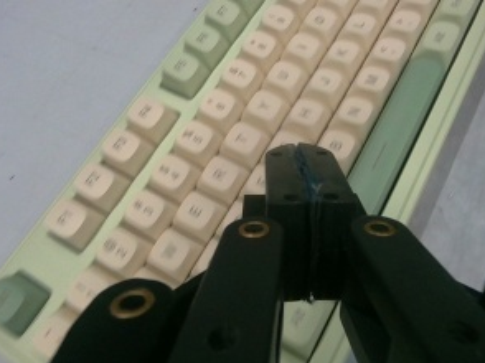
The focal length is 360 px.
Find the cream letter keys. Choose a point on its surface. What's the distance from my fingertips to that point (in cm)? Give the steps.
Where the fingertips would meet: pixel (293, 182), depth ≈ 10.8 cm
Cream letter keys: pixel (200, 187), depth ≈ 15.1 cm
Ahead = object depth - fingertip depth = 15.1 - 10.8 = 4.3 cm
Right of the fingertips ≈ -3.7 cm
Down from the fingertips ≈ 0.0 cm
Straight-line distance = √(ahead² + right² + down²) = √(4.3² + (-3.7)² + 0.0²) = 5.7 cm
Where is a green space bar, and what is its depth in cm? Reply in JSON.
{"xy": [401, 124], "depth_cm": 15.2}
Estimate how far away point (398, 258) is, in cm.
6.9
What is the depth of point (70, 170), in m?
0.204
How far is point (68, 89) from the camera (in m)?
0.229
